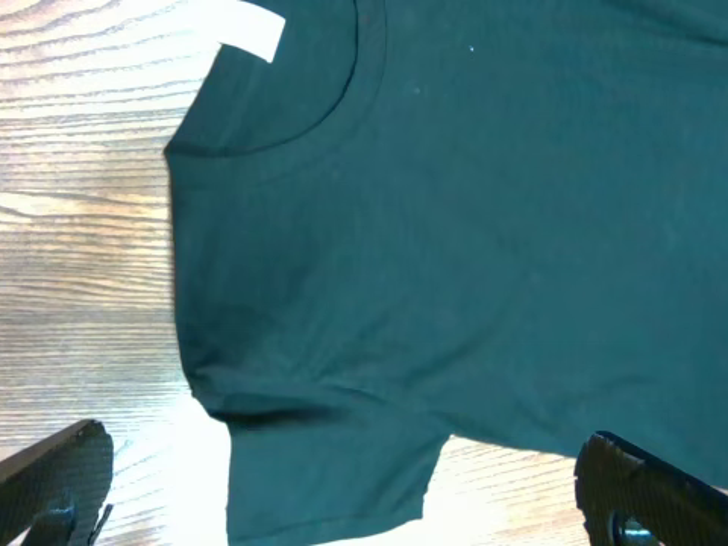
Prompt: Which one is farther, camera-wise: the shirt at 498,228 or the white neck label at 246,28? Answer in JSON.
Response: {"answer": "shirt"}

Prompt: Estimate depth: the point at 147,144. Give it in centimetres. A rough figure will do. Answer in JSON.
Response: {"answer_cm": 30}

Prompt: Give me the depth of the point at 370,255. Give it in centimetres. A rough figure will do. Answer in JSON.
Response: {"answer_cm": 35}

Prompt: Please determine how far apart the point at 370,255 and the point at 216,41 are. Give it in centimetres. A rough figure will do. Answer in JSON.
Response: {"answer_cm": 17}

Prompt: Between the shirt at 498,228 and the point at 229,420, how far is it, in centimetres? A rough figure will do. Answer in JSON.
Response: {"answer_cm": 24}

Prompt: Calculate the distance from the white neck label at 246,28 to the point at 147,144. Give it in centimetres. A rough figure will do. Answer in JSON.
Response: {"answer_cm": 9}

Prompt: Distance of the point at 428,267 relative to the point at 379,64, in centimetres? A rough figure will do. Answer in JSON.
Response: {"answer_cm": 14}

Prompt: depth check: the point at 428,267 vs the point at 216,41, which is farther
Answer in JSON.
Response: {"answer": "point at 428,267"}

